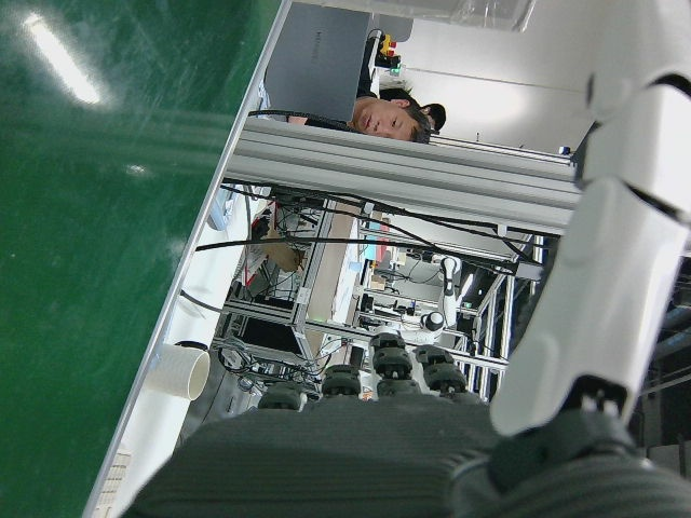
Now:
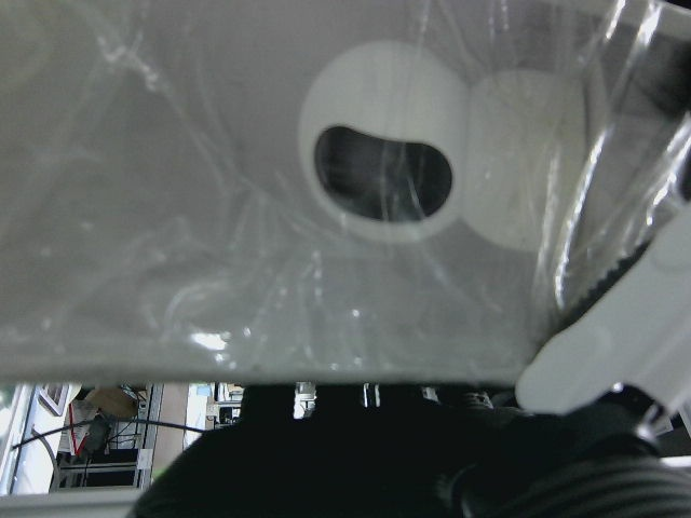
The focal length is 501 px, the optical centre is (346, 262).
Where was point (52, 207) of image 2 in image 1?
out of view
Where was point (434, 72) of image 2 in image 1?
out of view
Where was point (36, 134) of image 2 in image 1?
out of view
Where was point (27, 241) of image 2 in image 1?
out of view
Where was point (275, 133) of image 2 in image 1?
out of view
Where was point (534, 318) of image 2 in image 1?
out of view
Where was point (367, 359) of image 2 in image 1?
out of view
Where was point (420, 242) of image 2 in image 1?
out of view
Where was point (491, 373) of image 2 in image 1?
out of view
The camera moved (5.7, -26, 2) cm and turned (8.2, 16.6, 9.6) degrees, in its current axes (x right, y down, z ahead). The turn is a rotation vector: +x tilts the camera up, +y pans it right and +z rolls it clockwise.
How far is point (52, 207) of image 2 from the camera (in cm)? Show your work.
In image 1: out of view, so can't triangulate
Depth ≈ 20.0 cm
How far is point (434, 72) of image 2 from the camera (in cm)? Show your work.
In image 1: out of view, so can't triangulate
Depth ≈ 22.8 cm
